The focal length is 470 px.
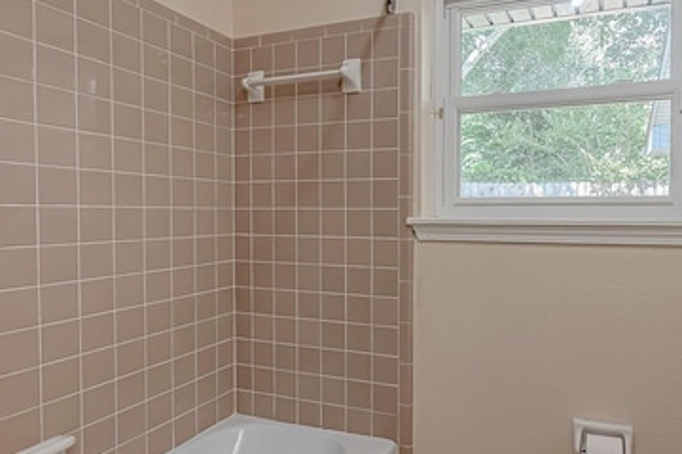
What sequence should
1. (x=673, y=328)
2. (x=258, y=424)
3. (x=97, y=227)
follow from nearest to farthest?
(x=673, y=328)
(x=97, y=227)
(x=258, y=424)

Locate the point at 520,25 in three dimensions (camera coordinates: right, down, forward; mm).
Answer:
(658, -730, 1625)

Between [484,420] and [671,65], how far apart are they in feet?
4.37

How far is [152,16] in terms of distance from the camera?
1.71m

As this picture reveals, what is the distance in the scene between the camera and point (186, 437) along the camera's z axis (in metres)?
1.87

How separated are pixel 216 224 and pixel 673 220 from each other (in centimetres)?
162

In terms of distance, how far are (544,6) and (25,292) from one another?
182cm

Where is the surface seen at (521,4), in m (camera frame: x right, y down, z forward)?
(0.66, -0.80, 1.61)

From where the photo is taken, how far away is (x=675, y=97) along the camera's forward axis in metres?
1.34

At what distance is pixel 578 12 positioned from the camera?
1.52m

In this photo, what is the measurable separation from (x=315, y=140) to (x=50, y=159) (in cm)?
83

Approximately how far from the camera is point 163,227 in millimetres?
1759

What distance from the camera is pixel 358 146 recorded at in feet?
5.81

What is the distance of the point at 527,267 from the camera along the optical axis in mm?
1489

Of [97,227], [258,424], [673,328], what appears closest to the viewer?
[673,328]

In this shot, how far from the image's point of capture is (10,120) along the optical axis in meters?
1.34

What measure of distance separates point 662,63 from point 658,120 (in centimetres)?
19

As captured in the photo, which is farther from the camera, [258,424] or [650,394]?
[258,424]

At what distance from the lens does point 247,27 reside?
2016mm

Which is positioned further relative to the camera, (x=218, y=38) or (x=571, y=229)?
(x=218, y=38)

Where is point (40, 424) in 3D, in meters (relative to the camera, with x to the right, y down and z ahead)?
(-0.79, 0.54, 1.42)

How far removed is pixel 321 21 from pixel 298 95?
29 cm

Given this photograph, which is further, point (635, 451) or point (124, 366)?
point (124, 366)
